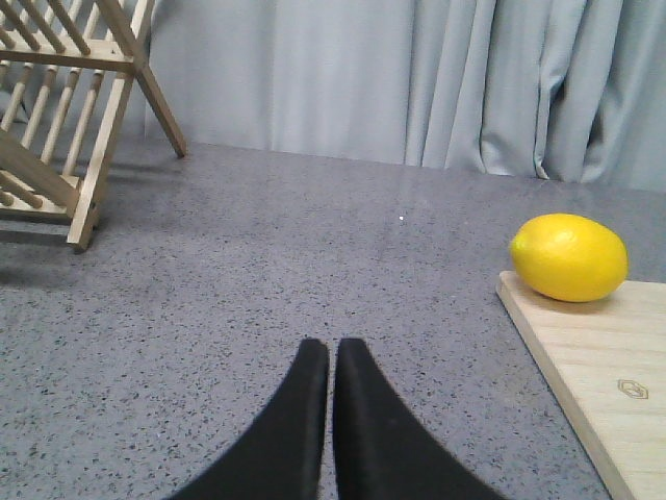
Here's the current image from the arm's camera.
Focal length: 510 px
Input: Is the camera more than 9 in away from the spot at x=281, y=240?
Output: Yep
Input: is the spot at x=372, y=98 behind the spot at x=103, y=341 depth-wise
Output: Yep
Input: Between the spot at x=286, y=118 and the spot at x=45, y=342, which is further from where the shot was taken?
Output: spot at x=286, y=118
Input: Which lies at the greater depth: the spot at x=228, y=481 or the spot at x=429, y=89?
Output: spot at x=429, y=89
